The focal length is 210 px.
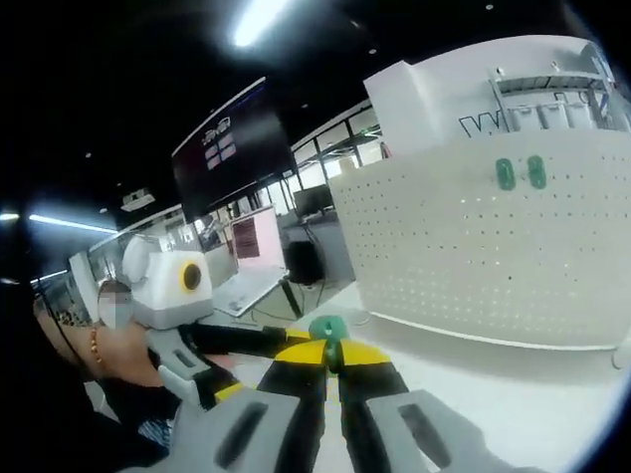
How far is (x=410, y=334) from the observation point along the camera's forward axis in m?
0.40

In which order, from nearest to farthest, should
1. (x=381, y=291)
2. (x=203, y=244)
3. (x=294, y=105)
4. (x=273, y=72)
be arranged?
1. (x=381, y=291)
2. (x=273, y=72)
3. (x=294, y=105)
4. (x=203, y=244)

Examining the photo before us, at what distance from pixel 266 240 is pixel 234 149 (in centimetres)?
34.6

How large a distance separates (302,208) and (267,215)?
250.3cm

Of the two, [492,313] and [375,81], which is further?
[375,81]

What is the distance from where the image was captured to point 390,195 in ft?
1.19

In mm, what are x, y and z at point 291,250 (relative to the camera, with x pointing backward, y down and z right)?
(-2833, 187, -329)

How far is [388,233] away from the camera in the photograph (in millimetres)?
398

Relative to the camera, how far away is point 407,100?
2.09 metres

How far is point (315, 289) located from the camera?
107.27 inches

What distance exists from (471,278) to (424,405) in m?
0.33

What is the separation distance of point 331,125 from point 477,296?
14.799 ft

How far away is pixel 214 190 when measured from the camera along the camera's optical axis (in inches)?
27.63

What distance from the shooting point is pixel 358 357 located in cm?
7.9

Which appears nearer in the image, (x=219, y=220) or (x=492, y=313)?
(x=492, y=313)

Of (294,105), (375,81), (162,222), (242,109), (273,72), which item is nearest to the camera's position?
(242,109)

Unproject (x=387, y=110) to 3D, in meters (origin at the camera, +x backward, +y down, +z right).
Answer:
(-2.365, -1.727, 0.943)

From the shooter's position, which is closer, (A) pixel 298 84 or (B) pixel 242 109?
(B) pixel 242 109

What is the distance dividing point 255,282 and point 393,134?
2.62 meters

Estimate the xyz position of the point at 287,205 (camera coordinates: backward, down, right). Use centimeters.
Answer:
(-576.6, -85.2, -78.6)

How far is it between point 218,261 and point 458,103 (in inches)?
192.24

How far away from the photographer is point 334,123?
13.023ft

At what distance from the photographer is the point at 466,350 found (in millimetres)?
285
